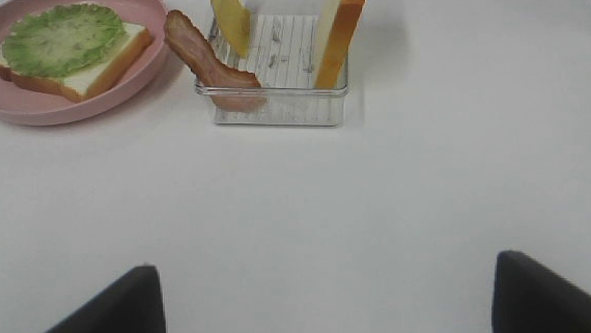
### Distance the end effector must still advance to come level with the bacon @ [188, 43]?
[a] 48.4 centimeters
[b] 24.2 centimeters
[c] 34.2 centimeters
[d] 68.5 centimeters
[c] 34.2 centimeters

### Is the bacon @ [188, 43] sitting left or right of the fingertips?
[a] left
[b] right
[a] left

